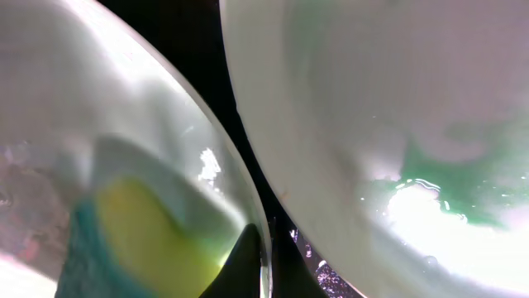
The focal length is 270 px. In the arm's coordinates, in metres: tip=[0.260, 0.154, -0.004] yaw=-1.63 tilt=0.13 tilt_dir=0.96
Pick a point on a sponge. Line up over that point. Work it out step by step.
Sponge: at (141, 236)
Going straight down, the gripper lands at: (261, 246)
Error right in the image ≈ -0.050 m
Error up in the image ≈ -0.005 m, ignoring height (the point only appears above the landing spot because of the viewpoint)
Image right, in the arm's axes = (cos(yaw), sin(yaw)) = (cos(-1.63), sin(-1.63)) = (-0.059, -0.998)
Image up, in the arm's axes = (-sin(yaw), cos(yaw)) = (0.998, -0.059)
Move = error right × image right + error up × image up = -0.050 × (-0.059, -0.998) + (-0.005) × (0.998, -0.059) = (-0.002, 0.050) m
Goal = tip + move = (0.260, 0.154) + (-0.002, 0.050) = (0.258, 0.204) m
Length of the move = √((-0.002)² + 0.050²) = 0.050 m
Already lined up (within 0.02 m)? 0.050 ≥ 0.02, so no
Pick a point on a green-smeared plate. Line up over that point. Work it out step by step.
Green-smeared plate: at (430, 190)
Going straight down, the gripper lands at: (261, 246)
Error right in the image ≈ 0.053 m
Error up in the image ≈ 0.024 m
Image right, in the arm's axes = (cos(yaw), sin(yaw)) = (cos(-1.63), sin(-1.63)) = (-0.059, -0.998)
Image up, in the arm's axes = (-sin(yaw), cos(yaw)) = (0.998, -0.059)
Move = error right × image right + error up × image up = 0.053 × (-0.059, -0.998) + 0.024 × (0.998, -0.059) = (0.021, -0.054) m
Goal = tip + move = (0.260, 0.154) + (0.021, -0.054) = (0.281, 0.100) m
Length of the move = √(0.021² + (-0.054)²) = 0.058 m
Already lined up (within 0.02 m)? 0.058 ≥ 0.02, so no
